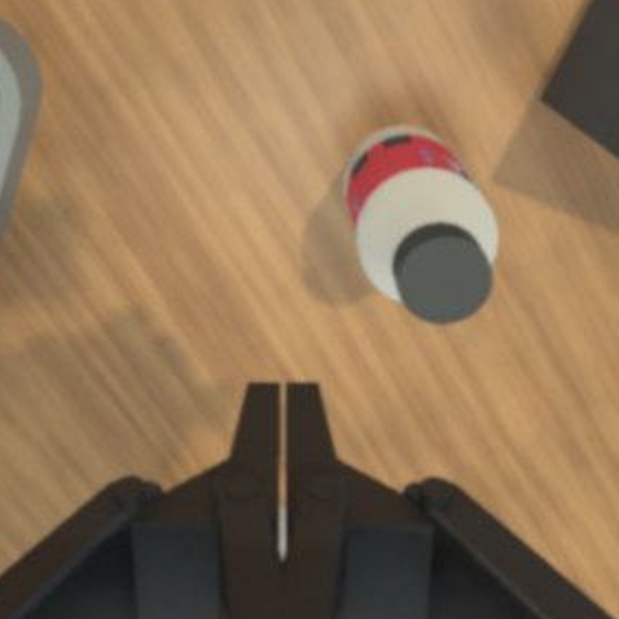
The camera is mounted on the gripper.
Question: How far are the bottle at (420,224) and pixel (402,156) from each other? I need it in millimeters. Roughly is fine.
Answer: 45 mm

Question: How far are pixel (466,148) and pixel (132,121) from each other? I need it in millimeters. Roughly is fine.
Answer: 141 mm

Question: How far are pixel (104,159) and pixel (574,512) from each other? I need it in millimeters. Roughly is fine.
Answer: 286 mm

Question: Let me know the depth of the bottle at (420,224). I need it in millimeters. Roughly is fine.
Answer: 270 mm

Question: If I'm looking through this camera, how far away is pixel (466,148)? I need it in millimeters. Roughly is fine.
Answer: 349 mm

Question: Please report the distance between the lens and pixel (402,156). I need it in millimeters. Roughly is fine.
Answer: 304 mm

